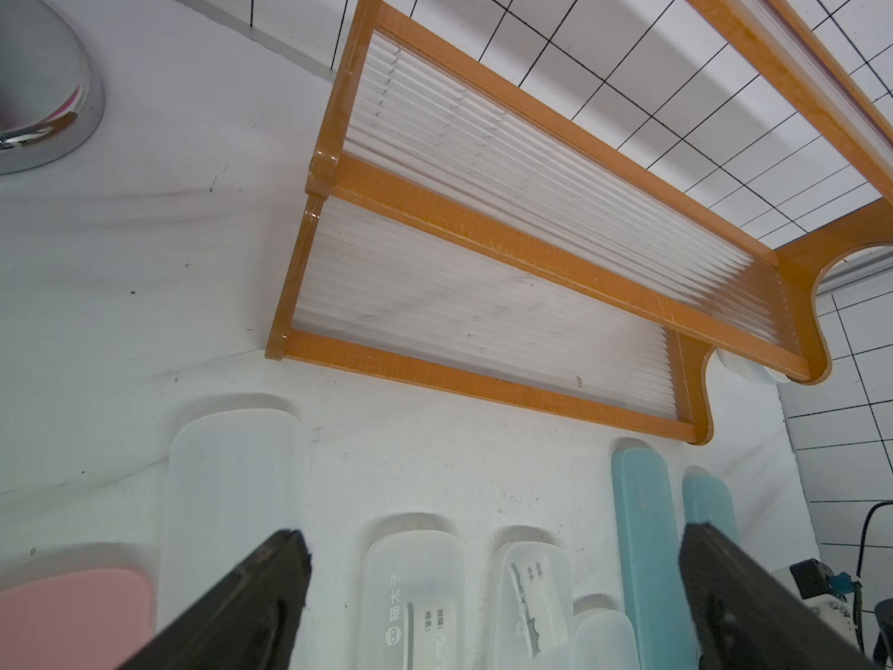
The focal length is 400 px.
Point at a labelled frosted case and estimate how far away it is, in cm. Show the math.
Pixel: (414, 562)
Opposite edges: (361, 600), (463, 600)
Size in the image = 463 − 361 = 102 px
Real size ≈ 7.8 cm
Distance = focal length × real size ÷ size in the image = 400 × 7.8 ÷ 102 = 30.6 cm
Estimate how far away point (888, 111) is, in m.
0.453
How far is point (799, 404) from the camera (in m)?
0.689
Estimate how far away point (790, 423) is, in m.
0.696
